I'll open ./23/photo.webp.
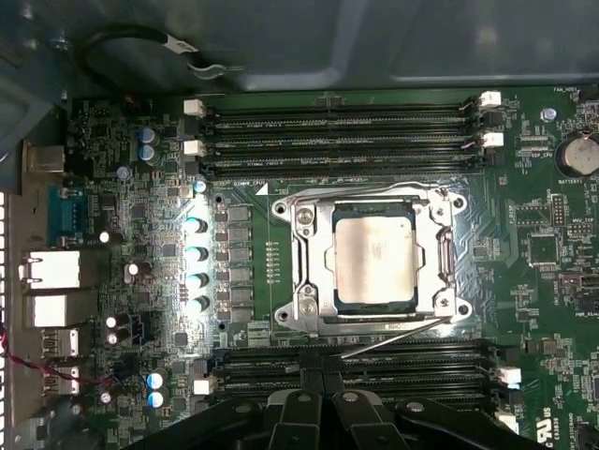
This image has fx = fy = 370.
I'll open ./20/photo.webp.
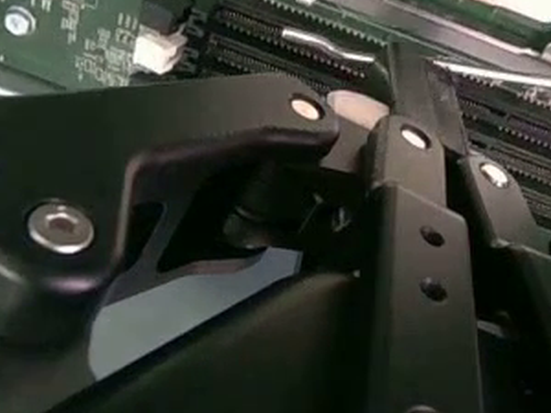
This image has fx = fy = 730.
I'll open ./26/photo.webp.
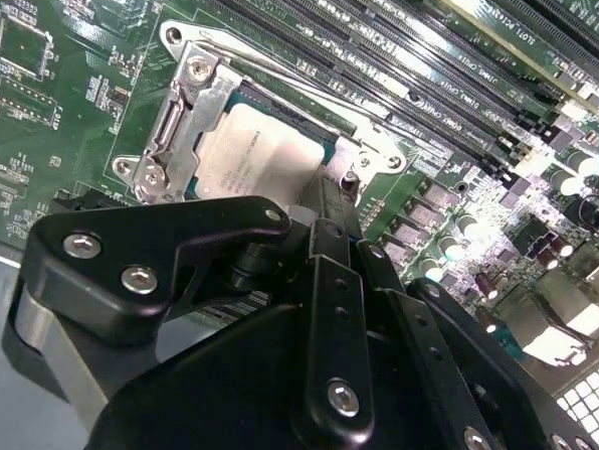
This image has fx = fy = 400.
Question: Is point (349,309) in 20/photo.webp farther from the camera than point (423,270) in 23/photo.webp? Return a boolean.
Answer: False

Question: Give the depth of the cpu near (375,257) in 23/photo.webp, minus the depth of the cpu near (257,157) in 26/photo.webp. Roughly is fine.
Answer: 4 cm

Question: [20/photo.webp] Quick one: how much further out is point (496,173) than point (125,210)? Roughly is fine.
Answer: 4 cm

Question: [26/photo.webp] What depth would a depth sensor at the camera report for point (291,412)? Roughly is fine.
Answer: 6 cm

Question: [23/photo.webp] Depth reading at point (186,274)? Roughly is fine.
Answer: 20 cm

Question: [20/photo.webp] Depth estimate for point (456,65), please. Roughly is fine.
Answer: 16 cm

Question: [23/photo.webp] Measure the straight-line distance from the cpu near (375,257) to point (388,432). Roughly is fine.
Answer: 11 cm

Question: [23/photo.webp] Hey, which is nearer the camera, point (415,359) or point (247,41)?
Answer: Point (247,41)

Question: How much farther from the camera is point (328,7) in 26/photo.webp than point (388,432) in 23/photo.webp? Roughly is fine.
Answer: 4 cm

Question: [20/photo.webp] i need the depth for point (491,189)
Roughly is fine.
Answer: 12 cm

